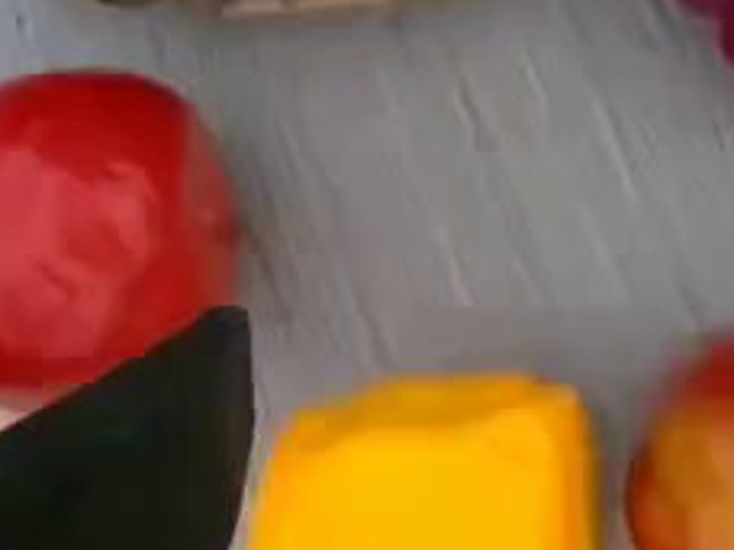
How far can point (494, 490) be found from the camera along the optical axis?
197 millimetres

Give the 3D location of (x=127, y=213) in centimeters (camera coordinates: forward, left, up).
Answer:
(21.9, 4.8, 1.3)

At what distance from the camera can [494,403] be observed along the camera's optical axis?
20.8 cm

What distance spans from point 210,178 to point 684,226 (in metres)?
0.111

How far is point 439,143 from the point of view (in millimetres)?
264

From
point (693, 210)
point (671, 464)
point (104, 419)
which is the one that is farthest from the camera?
point (693, 210)

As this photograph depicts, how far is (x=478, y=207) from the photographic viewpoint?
260 millimetres

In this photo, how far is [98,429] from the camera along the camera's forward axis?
0.081 m

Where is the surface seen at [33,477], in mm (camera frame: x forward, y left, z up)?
(73, 22, -13)

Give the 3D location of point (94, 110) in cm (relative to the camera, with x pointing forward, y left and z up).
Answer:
(22.6, 5.6, 3.5)

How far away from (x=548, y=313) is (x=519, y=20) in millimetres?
75

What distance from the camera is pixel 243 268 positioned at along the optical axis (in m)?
0.278

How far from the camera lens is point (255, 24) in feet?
0.929

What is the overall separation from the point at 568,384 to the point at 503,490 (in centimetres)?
5.9

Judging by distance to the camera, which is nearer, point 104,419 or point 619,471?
point 104,419

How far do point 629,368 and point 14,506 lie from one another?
19.5cm

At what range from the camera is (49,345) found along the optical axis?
8.70 inches

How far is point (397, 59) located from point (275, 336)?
0.256 ft

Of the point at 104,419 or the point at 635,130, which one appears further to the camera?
the point at 635,130

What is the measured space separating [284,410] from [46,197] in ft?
0.276

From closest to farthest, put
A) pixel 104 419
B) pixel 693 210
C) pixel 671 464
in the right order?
pixel 104 419, pixel 671 464, pixel 693 210

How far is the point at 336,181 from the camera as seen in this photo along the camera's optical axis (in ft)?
0.892

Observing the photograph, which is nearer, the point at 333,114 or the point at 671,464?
the point at 671,464
